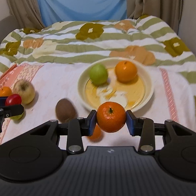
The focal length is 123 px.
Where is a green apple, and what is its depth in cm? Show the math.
Position in the image: (98, 75)
Endpoints: (94, 64), (102, 85)
Size in the image = sqrt((102 - 94)**2 + (85 - 64)**2) = 22 px
True size ~ 6.1 cm
Depth = focal length * true size / size in the image = 123 * 6.1 / 22 = 34.1 cm
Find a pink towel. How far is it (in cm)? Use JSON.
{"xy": [56, 81], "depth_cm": 37.1}
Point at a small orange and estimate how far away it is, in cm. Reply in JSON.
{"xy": [5, 91], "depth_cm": 30.5}
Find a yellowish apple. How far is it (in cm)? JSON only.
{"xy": [24, 91], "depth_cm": 28.1}
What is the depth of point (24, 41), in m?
0.934
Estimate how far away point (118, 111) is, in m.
0.127
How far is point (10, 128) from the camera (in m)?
0.254
